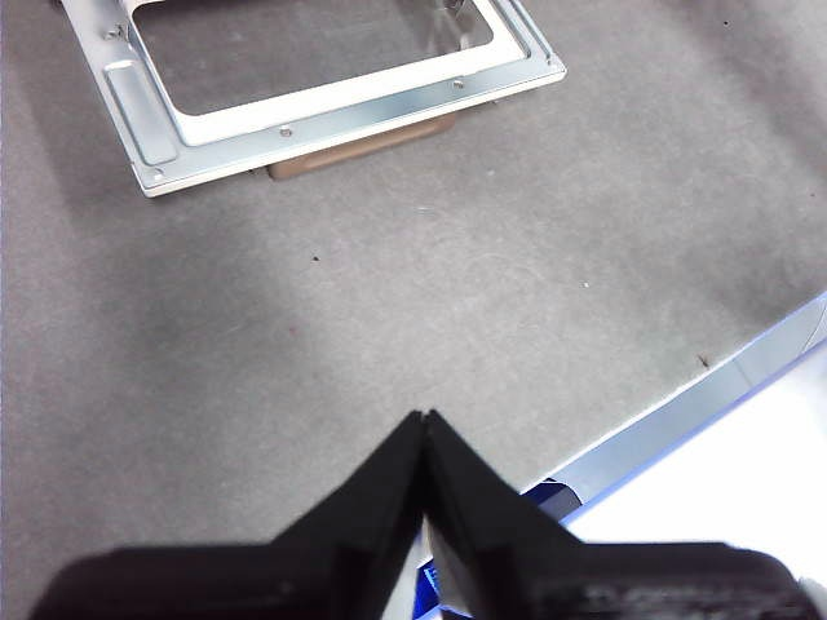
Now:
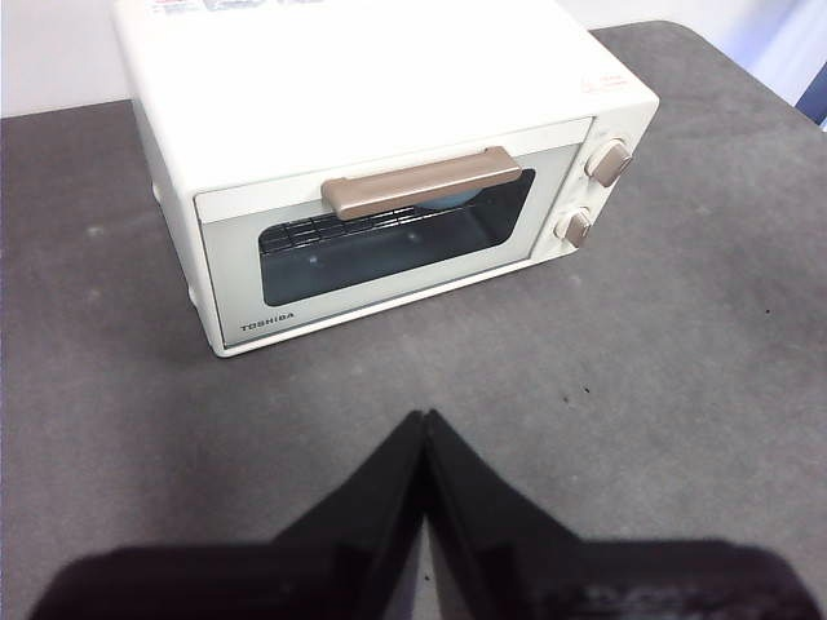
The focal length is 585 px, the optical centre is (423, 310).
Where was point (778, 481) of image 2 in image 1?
[711, 187]
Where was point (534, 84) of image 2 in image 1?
out of view
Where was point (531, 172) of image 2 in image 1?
out of view
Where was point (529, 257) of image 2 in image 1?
out of view
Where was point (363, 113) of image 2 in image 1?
out of view
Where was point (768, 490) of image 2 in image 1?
[699, 195]
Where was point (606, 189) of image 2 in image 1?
out of view
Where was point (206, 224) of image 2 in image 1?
out of view
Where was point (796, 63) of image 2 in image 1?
out of view
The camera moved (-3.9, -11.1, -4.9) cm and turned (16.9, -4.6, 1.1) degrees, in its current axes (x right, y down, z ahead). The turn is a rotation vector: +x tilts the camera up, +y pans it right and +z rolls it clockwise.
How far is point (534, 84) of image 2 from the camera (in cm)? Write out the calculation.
Same point in image 1: out of view, so can't triangulate
Depth by eye: about 43.8 cm
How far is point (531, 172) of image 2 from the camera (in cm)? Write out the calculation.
Same point in image 1: out of view, so can't triangulate
Depth by eye: about 46.6 cm
